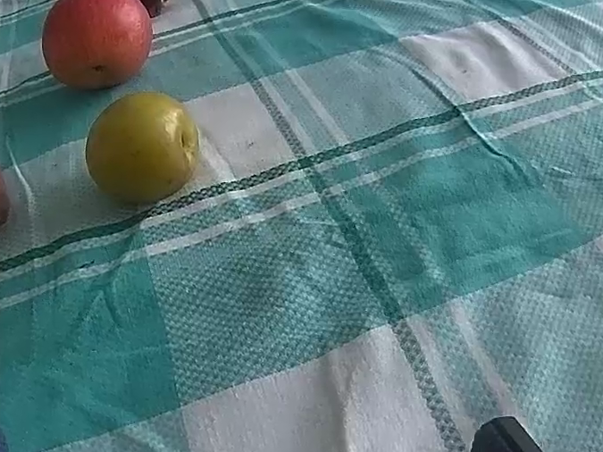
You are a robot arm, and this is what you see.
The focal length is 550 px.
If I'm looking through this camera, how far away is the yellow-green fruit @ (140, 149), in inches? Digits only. 8.6
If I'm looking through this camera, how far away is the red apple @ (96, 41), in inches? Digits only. 11.1
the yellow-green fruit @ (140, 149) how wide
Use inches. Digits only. 1.9
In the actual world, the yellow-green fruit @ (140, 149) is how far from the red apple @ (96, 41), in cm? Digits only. 10.7
